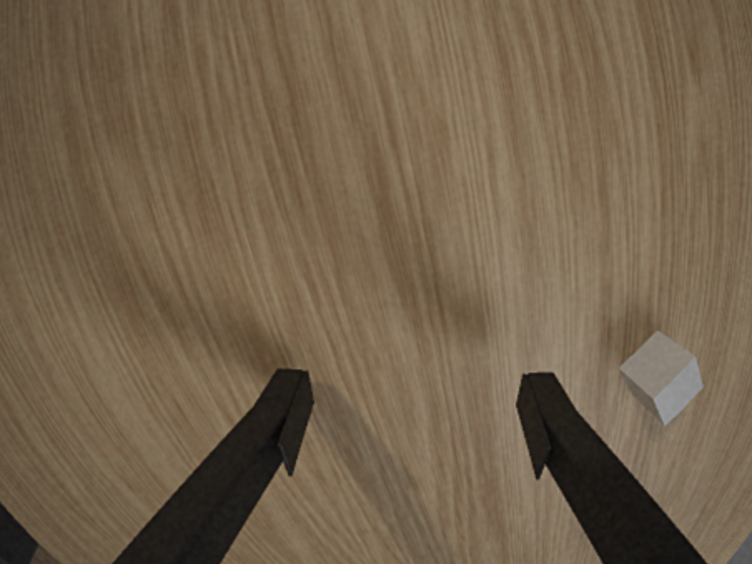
the cube up/down from approach axis (gripper frame) (centimeters; count down as positive) = 0.9
the spot at pixel <499, 491> relative offset (hand frame) (centimeters; positive means right and down and forward) = 3.8, 7.6, 1.2
gripper centering move for the spot at pixel <682, 298> (centimeters; positive means right and down) = 11.4, -1.1
remaining gripper advance to the cube (centimeters) = 1.0
the spot at pixel <682, 298> distance along gripper axis (centimeters) = 3.5
hand lateral shift for the cube (centimeters; positive means right) = 9.4
